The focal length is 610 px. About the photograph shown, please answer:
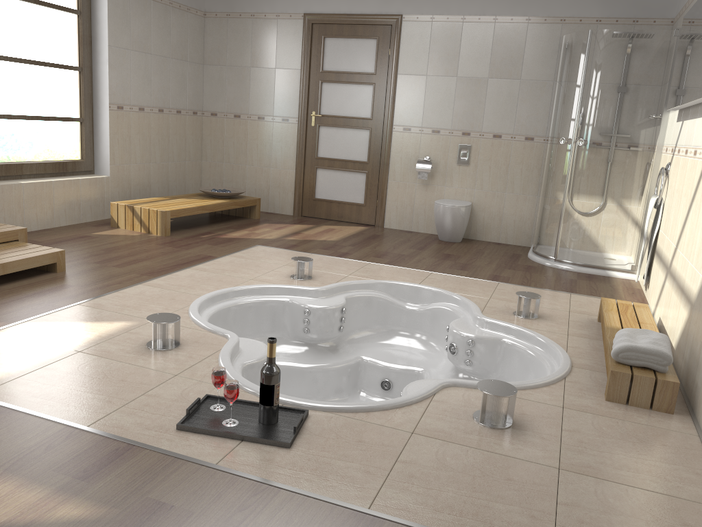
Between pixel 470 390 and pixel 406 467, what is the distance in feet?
2.31

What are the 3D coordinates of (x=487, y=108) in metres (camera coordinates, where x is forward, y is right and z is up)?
(5.89, 1.32, 1.50)

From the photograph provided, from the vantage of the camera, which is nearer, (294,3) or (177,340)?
(177,340)

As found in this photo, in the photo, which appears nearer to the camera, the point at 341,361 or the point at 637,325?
the point at 637,325

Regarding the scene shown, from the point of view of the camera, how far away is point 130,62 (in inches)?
227

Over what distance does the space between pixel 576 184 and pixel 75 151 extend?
4.41 m

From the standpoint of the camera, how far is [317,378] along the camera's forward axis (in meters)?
3.72

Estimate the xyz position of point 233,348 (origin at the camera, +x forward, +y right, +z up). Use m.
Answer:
(2.79, -0.54, -0.39)

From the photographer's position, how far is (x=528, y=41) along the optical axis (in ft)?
18.5

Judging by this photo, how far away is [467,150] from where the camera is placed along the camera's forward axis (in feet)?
19.7

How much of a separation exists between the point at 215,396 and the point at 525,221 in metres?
4.39

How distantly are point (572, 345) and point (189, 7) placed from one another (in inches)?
212

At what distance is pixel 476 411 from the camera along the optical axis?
7.74ft

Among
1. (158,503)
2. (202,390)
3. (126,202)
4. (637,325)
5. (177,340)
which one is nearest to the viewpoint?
(158,503)

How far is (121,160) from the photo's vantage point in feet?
19.2

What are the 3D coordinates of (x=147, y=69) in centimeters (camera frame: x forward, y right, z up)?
(601, -201, 191)

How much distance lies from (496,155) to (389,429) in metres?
4.31

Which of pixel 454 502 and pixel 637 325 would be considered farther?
pixel 637 325

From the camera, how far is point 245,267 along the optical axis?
4327 mm

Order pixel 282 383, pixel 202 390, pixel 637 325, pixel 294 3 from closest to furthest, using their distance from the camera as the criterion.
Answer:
pixel 202 390, pixel 637 325, pixel 282 383, pixel 294 3

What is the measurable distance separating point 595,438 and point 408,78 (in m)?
4.62

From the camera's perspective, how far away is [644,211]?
15.7ft

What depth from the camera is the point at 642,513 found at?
179 cm
